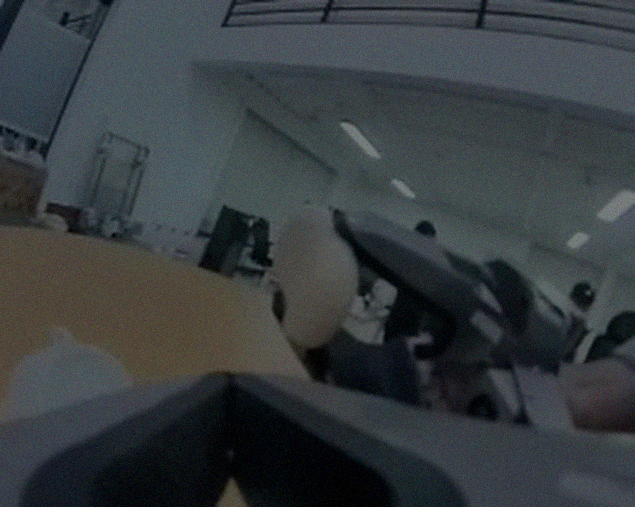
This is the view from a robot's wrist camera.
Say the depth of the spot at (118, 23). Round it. 2.7 metres
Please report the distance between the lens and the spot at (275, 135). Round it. 5.1 metres
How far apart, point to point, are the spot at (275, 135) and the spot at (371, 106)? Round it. 1.7 metres
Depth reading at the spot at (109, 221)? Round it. 3.1 metres
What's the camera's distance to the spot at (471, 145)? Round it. 3.9 metres
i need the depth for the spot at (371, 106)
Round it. 3.8 metres
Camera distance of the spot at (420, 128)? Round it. 4.0 metres
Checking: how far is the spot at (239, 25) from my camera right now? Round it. 3.4 metres
